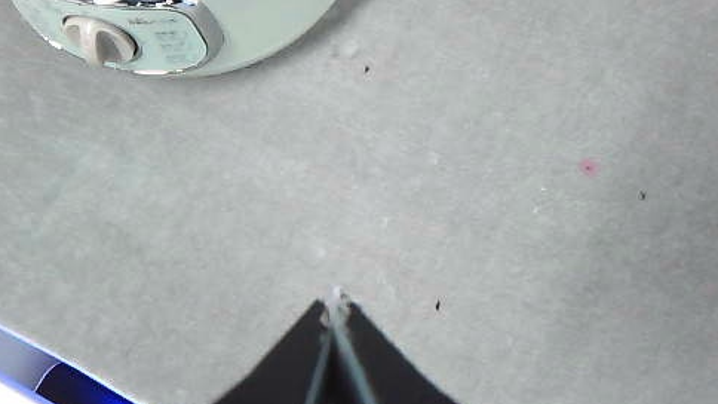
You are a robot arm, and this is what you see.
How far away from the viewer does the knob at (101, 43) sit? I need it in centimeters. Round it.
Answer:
37 cm.
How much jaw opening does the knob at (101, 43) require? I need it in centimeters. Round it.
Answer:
4 cm.
